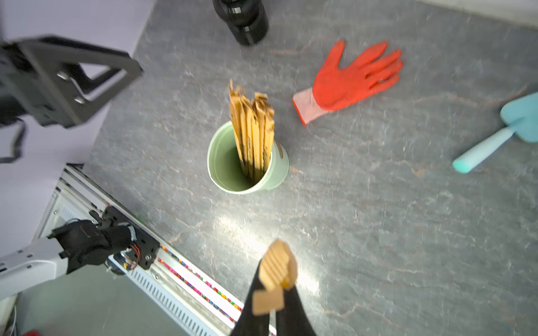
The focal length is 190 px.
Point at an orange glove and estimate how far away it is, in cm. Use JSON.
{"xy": [342, 86], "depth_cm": 39.6}
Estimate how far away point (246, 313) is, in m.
0.066
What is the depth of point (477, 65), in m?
0.351
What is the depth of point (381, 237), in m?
0.364
